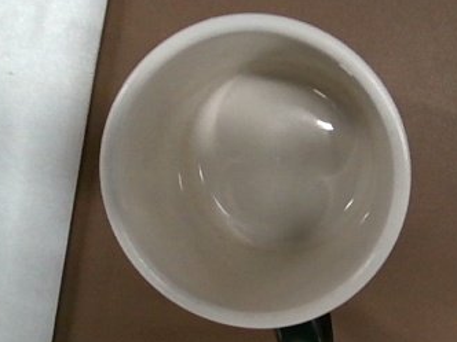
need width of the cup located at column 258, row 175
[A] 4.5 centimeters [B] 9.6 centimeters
[B] 9.6 centimeters
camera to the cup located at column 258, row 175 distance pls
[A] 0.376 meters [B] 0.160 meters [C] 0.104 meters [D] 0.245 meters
[D] 0.245 meters
